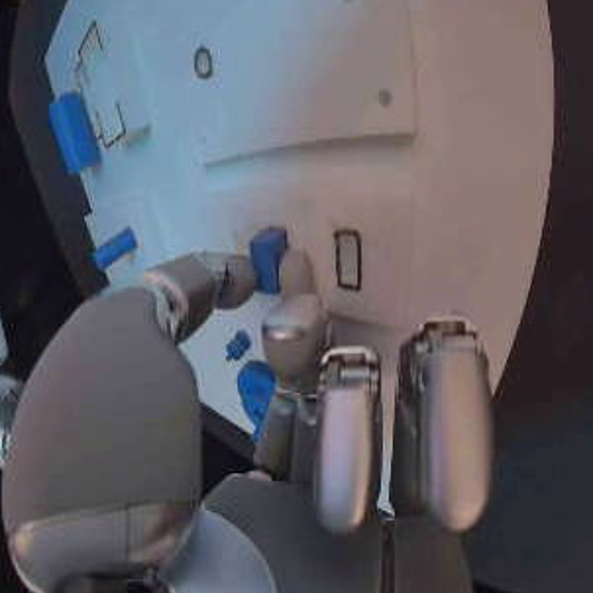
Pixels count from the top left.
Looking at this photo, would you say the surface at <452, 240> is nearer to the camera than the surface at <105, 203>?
Yes
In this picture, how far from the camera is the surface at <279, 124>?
0.107 meters
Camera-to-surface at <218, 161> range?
0.137 meters
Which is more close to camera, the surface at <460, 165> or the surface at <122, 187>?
The surface at <460, 165>
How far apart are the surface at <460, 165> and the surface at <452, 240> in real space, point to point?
0.024 meters
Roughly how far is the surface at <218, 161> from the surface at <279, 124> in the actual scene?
0.047 meters
